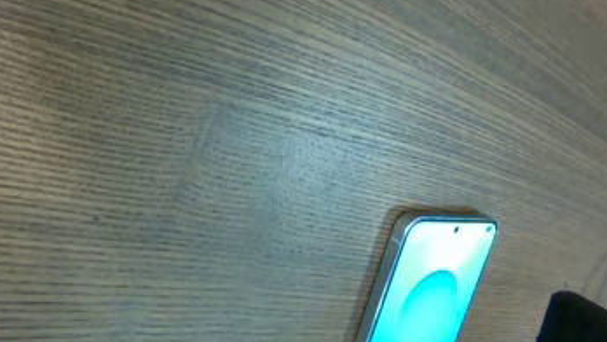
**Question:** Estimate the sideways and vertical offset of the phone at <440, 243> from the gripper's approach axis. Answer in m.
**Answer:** right: 0.077 metres, down: 0.088 metres

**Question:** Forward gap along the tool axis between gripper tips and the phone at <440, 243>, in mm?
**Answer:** ~133 millimetres

